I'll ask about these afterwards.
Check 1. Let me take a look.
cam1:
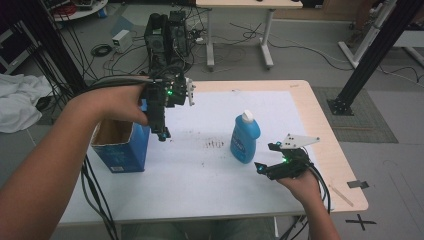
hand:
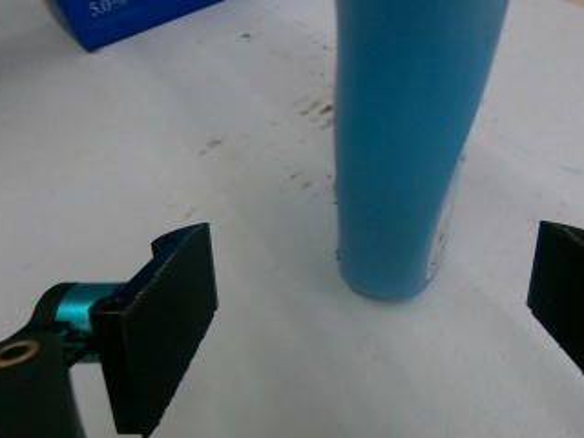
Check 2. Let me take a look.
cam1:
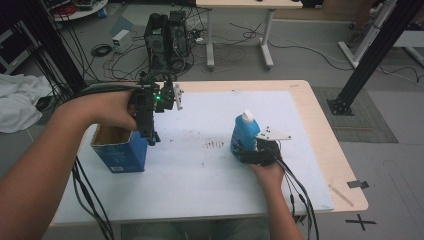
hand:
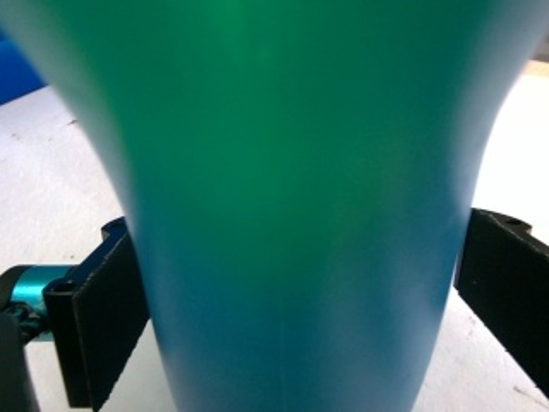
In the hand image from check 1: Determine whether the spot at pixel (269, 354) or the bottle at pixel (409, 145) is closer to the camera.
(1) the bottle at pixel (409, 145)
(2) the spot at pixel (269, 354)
1
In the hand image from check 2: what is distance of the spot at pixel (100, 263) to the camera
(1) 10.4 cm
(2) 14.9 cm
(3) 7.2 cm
3
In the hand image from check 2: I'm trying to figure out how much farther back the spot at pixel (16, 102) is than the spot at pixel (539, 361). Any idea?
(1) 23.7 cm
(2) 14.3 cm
1
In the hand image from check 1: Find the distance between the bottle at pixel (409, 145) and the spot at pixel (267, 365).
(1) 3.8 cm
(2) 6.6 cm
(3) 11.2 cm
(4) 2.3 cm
3
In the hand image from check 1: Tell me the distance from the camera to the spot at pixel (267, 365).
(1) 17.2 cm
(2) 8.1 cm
1
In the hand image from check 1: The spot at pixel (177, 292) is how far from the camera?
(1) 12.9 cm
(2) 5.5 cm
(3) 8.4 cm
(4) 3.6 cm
3
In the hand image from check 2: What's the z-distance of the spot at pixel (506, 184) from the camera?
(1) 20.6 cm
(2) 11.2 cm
1
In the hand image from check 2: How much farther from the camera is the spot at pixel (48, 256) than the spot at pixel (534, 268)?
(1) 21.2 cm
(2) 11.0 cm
2
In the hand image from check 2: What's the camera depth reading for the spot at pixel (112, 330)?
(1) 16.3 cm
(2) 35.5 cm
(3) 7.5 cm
3
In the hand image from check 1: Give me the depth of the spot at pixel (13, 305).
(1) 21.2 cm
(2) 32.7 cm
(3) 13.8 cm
1
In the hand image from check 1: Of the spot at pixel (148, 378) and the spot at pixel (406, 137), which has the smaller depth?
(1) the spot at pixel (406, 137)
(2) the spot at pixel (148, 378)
2
